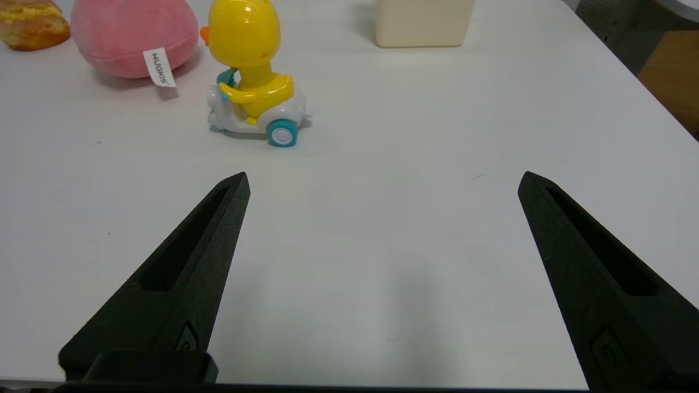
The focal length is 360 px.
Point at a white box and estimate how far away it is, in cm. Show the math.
Position in the image: (422, 22)
Opposite edges: (374, 24), (468, 24)
Apparent span = 468 − 374 = 94 px
Real span ≈ 11.1 cm
Depth = focal length × real span ÷ apparent span = 360 × 11.1 ÷ 94 = 42.5 cm
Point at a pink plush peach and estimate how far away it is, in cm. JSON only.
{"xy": [134, 33], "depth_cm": 34.2}
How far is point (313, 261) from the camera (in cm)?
23.5
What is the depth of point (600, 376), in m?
0.075
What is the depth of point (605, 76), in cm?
38.6
